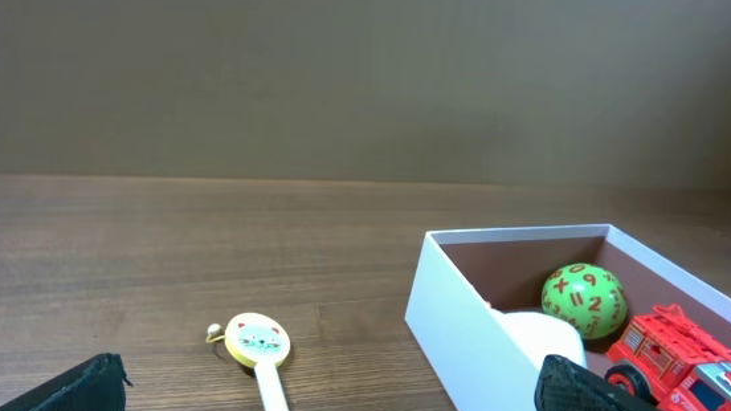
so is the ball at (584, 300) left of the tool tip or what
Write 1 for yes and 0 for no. 0
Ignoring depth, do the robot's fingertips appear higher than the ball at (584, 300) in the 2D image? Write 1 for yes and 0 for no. 0
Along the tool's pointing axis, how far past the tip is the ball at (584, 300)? About 219 millimeters
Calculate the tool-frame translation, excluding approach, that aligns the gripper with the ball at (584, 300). 207 millimeters right; 140 millimeters down
